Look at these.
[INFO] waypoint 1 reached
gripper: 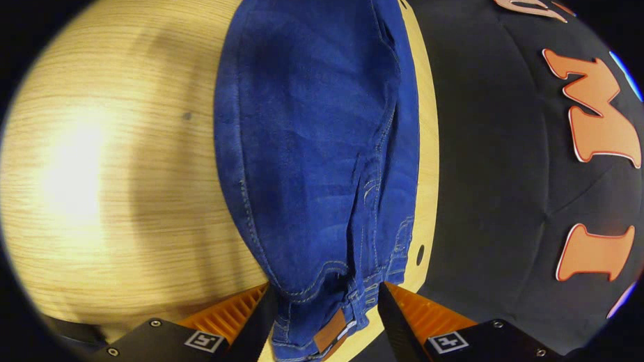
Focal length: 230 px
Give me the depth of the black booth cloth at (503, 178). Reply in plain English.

I'd say 37.8 centimeters.

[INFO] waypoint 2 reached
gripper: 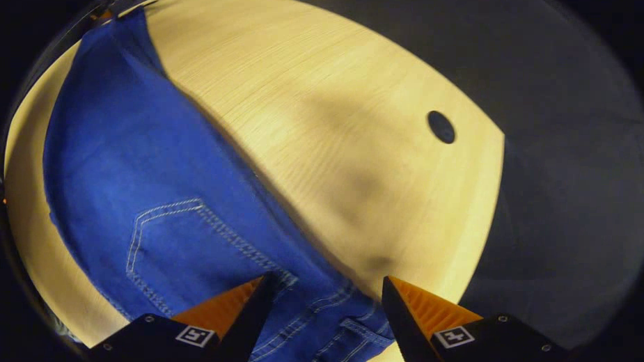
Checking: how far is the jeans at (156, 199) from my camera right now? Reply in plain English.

That's 14.7 centimeters.

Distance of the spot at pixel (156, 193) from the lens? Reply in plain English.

Its depth is about 14.8 centimeters.

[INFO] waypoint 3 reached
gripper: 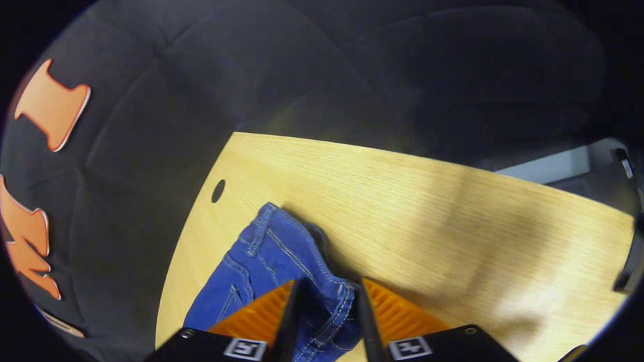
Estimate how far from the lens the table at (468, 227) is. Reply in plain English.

The depth is 11.1 centimeters.

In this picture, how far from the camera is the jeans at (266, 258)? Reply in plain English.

Around 17.8 centimeters.

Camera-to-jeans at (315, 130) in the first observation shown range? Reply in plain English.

Depth: 15.3 centimeters.

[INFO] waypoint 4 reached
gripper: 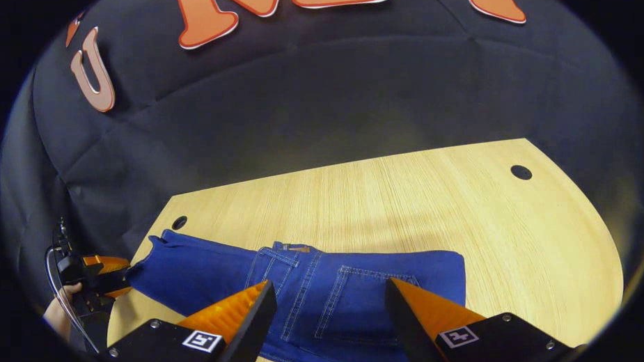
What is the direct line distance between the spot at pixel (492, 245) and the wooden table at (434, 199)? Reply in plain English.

Roughly 14.3 centimeters in a straight line.

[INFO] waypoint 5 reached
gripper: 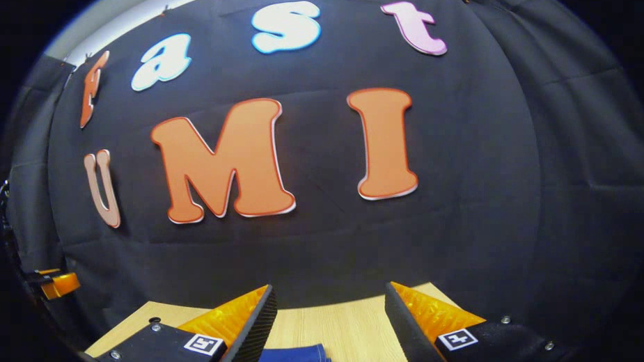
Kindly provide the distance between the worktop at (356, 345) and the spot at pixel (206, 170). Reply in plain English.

About 61.1 centimeters, straight-line.

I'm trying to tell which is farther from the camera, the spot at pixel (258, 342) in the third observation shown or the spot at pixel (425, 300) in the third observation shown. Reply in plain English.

It's the spot at pixel (425, 300) in the third observation shown.

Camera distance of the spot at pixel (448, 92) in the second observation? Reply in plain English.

It's roughly 32.7 centimeters from the lens.

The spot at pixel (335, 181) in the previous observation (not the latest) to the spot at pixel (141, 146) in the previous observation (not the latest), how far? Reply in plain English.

It's about 49.6 centimeters.

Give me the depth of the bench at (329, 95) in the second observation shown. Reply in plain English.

About 23.3 centimeters.

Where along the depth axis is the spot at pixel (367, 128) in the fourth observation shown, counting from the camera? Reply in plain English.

That's 42.5 centimeters.

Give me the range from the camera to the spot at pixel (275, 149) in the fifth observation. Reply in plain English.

Roughly 49.2 centimeters from the viewpoint.

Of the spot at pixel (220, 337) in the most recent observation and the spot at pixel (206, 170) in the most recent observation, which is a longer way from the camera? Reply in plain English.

That would be the spot at pixel (206, 170) in the most recent observation.

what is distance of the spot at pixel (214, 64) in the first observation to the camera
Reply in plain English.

9.6 centimeters from the camera.

